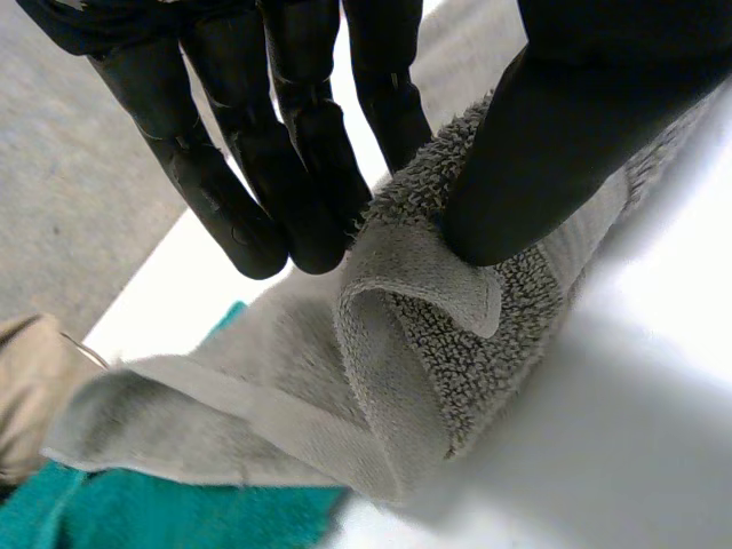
Can you measure the spot at (133, 134) to the spot at (22, 37) in m?
0.132 m
What's the camera depth reading for the spot at (634, 278) in m?
0.159 m
Quick one: the spot at (307, 525) nearer the lens than the spot at (76, 305)?
yes
Distance from camera: which is greater, the spot at (133, 134) or the spot at (669, 256)?
the spot at (133, 134)
How far away from the viewer does the spot at (22, 37) sit in m?
0.463 m
Depth to the spot at (44, 397), please. Give it in m.
0.284 m
